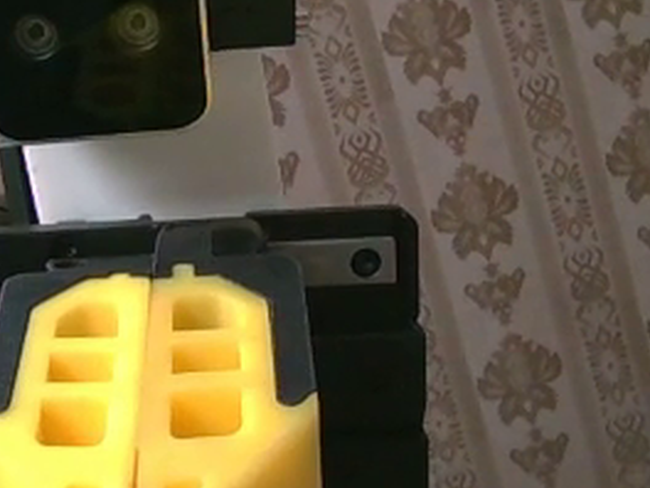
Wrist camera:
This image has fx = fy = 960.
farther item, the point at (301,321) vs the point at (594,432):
the point at (594,432)
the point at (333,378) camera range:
19.0 cm
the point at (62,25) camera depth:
16.6 cm
